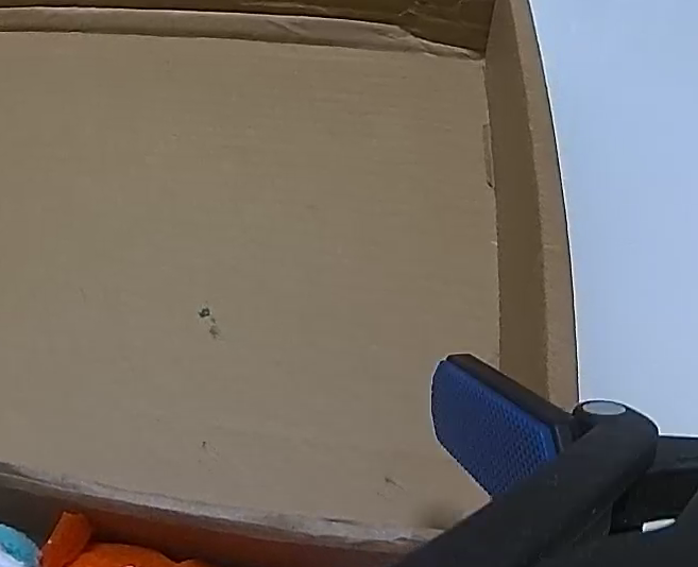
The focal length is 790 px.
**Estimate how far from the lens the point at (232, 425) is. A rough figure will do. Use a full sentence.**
The point at (232, 425) has a depth from the camera of 21 cm.

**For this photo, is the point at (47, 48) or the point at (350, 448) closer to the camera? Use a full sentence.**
In the depth comparison of the point at (47, 48) and the point at (350, 448), the closer one is the point at (350, 448).

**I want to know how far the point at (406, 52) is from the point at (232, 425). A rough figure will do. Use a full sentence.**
The estimated distance from the point at (232, 425) to the point at (406, 52) is 18 cm.

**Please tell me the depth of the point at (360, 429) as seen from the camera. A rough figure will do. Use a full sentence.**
From the lens, the point at (360, 429) is about 21 cm away.

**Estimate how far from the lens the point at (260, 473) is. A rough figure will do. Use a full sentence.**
In camera coordinates, the point at (260, 473) has a depth of 20 cm.

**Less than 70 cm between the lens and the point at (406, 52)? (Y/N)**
Y.

